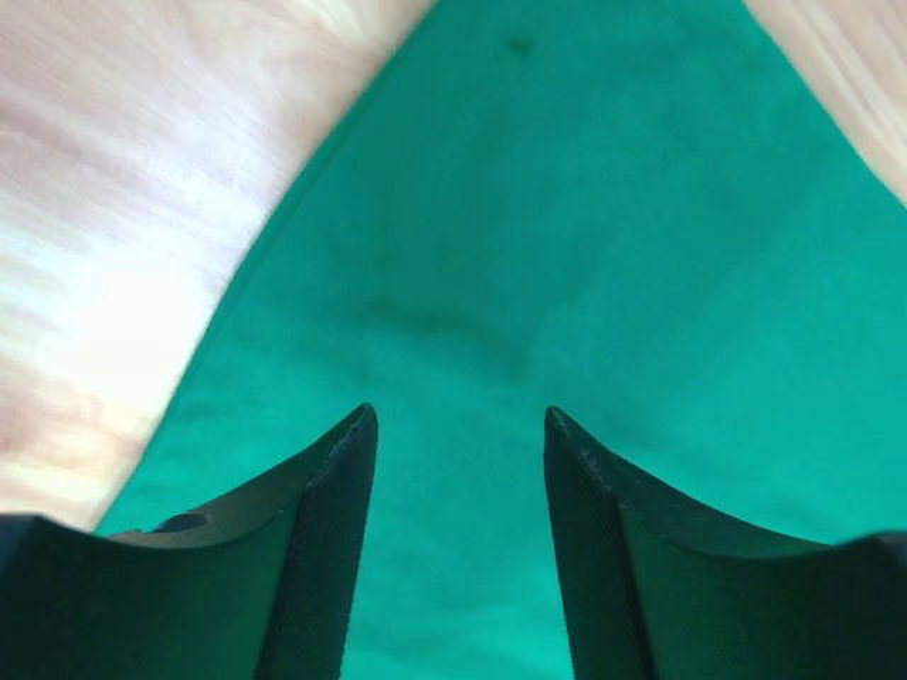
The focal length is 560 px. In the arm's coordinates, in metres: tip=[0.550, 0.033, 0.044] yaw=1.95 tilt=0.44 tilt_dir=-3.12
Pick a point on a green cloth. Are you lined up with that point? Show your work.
Green cloth: pixel (593, 208)
Spot straight below the gripper: (447, 376)
Gap right in the image ≈ 0.040 m
Gap up in the image ≈ 0.051 m
Image right, in the arm's axes = (cos(yaw), sin(yaw)) = (cos(1.95), sin(1.95)) = (-0.370, 0.929)
Image up, in the arm's axes = (-sin(yaw), cos(yaw)) = (-0.929, -0.370)
Move = gap right × image right + gap up × image up = 0.040 × (-0.370, 0.929) + 0.051 × (-0.929, -0.370) = (-0.062, 0.018) m
Target = tip + move = (0.550, 0.033) + (-0.062, 0.018) = (0.488, 0.051) m
Length of the move = √((-0.062)² + 0.018²) = 0.065 m
Lined up (within 0.02 m)? 0.065 ≥ 0.02, so no
